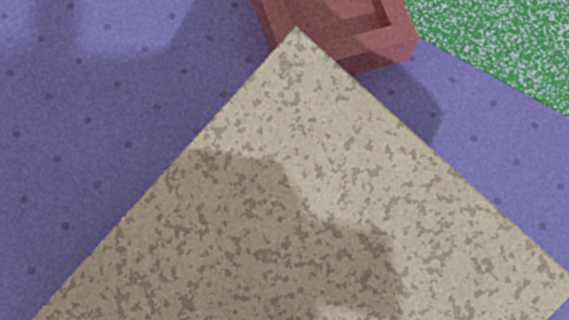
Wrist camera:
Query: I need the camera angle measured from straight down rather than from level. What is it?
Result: Approx. 21°
